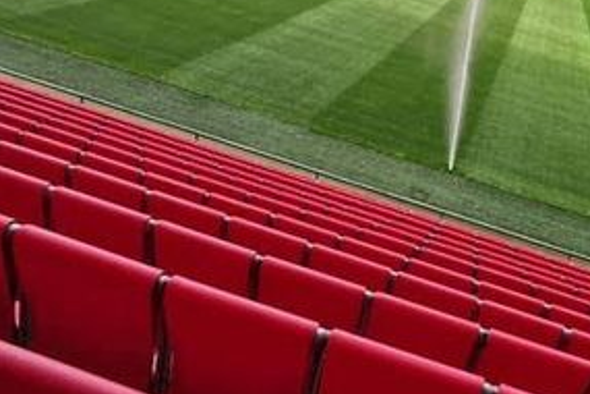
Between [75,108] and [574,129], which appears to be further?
[574,129]

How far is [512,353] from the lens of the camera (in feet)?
11.3

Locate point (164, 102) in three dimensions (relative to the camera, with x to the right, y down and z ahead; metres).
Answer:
(-1.98, -1.49, 11.40)

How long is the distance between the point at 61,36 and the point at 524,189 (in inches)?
327

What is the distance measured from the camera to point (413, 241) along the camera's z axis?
6921 millimetres

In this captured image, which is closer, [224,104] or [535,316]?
[535,316]

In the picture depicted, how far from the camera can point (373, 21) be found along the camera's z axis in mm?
17606

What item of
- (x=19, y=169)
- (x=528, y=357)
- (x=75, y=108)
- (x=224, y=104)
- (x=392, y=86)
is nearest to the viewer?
(x=528, y=357)

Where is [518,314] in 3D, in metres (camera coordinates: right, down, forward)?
(1.46, 0.77, 4.56)

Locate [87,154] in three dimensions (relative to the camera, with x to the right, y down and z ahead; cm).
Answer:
(-163, -36, 605)

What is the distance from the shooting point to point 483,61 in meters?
17.4

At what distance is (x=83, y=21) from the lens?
13.6 meters

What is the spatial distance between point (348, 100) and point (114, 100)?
4.01 metres

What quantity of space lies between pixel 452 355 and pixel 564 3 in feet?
91.1

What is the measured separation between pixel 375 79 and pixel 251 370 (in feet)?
38.9

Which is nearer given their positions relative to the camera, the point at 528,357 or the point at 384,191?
the point at 528,357

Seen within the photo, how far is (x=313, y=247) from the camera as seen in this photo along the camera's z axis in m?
4.61

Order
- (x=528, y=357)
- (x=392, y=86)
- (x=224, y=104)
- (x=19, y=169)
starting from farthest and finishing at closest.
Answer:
(x=392, y=86) > (x=224, y=104) > (x=19, y=169) > (x=528, y=357)

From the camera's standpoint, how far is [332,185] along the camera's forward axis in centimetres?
994

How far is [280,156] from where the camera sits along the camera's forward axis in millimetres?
10525

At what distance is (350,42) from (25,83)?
7.21m

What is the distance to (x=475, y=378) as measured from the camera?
2444 mm

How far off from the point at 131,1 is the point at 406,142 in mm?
7049
